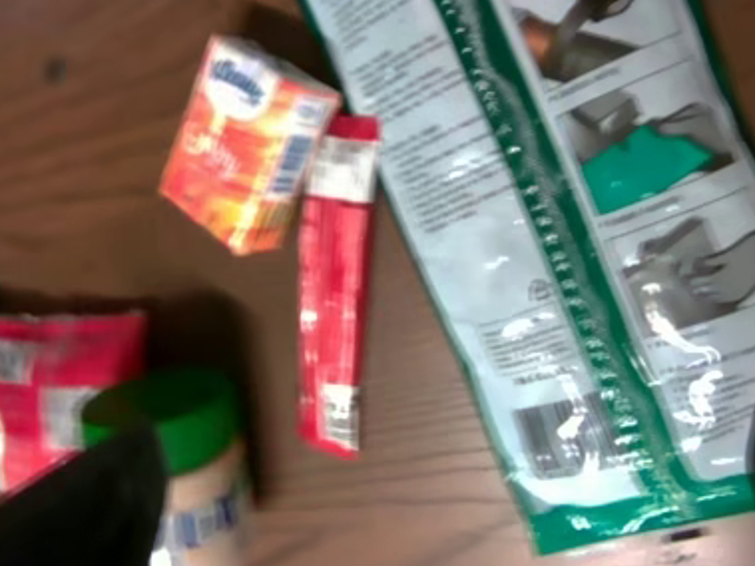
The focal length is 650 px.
### If x-coordinates increased from the right edge toward the left edge, would the green-lidded jar have a higher x-coordinate than the barcode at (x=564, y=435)?
yes

### If x increases rightward in the image, is the image x of the green-lidded jar minus the image x of the barcode negative or positive?
negative

